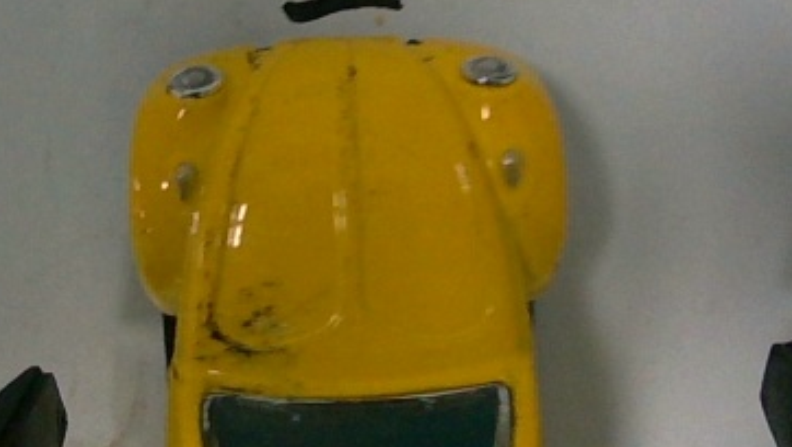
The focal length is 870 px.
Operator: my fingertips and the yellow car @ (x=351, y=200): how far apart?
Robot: approx 26 millimetres
